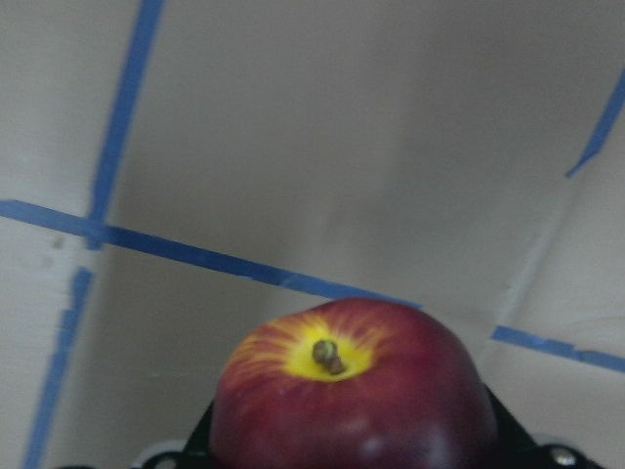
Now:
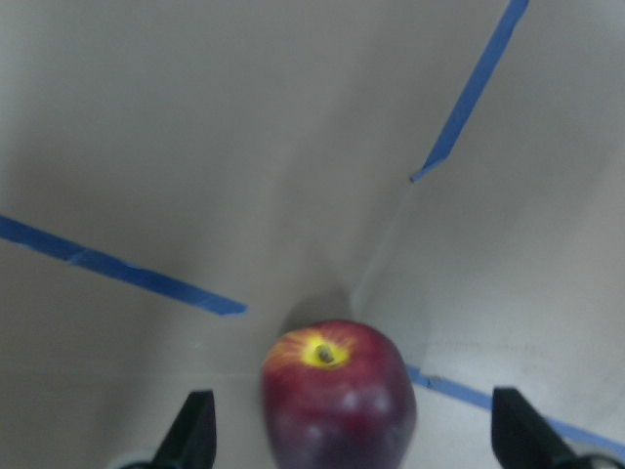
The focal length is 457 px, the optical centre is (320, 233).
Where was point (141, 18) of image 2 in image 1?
out of view
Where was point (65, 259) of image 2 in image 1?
[123, 246]
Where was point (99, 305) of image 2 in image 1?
[159, 294]
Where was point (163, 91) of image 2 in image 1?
[220, 55]
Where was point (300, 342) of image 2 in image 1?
moved
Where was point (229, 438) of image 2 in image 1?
hidden
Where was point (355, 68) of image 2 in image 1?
[431, 18]
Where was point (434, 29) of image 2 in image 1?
out of view
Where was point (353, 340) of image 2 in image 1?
moved
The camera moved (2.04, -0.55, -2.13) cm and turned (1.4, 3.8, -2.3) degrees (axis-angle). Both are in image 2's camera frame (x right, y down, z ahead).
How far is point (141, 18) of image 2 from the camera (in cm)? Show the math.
In image 1: out of view, so can't triangulate
Estimated depth ≈ 19.4 cm
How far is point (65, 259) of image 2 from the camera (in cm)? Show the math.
In image 1: (123, 246)
Lens distortion: small
Without the rotation = (123, 246) rotated by (-1.4, -3.8, 2.3) degrees = (85, 249)
Disparity in x = 85 − 65 = 20 px
Pixels from centre = 85 − 320 = -235 px
Depth = (focal length × move right − pixels from centre × move ahead) / disparity = (457 × 2.04 − (-235) × (-2.13)) / 20 = (932.28 − 500.55) / 20 = 431.73 / 20 = 21.6 cm
